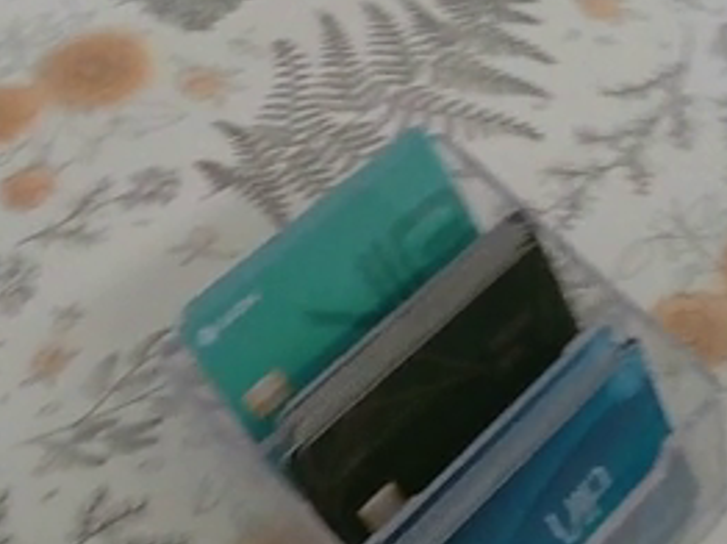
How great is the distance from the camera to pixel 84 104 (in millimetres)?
393

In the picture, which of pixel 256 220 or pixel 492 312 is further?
pixel 256 220

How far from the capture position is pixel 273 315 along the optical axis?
0.270m

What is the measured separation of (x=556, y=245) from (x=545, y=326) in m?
0.022

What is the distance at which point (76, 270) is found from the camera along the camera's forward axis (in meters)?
0.353

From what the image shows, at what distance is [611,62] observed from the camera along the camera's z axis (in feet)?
1.341

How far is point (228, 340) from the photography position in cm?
26.5

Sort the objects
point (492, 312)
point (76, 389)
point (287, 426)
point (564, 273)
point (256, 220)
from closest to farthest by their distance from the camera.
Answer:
point (287, 426)
point (492, 312)
point (564, 273)
point (76, 389)
point (256, 220)

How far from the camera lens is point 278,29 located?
0.416 metres

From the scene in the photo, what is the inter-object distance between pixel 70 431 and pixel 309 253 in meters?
0.101

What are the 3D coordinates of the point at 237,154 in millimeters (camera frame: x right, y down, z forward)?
(-45, -41, 381)

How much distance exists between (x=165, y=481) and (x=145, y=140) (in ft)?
0.428

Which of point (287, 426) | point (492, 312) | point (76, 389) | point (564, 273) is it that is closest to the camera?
point (287, 426)

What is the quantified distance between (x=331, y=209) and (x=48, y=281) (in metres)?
0.118

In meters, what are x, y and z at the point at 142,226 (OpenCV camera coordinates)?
(-0.074, -0.015, 0.363)

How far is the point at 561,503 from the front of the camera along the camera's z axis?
27.0cm

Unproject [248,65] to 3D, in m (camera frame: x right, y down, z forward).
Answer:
(-0.043, -0.077, 0.405)

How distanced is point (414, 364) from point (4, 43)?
23.6 centimetres

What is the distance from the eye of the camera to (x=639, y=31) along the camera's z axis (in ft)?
1.370

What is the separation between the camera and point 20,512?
30.7 centimetres

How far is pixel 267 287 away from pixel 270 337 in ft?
0.041

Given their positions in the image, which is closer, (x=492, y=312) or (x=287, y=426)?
(x=287, y=426)
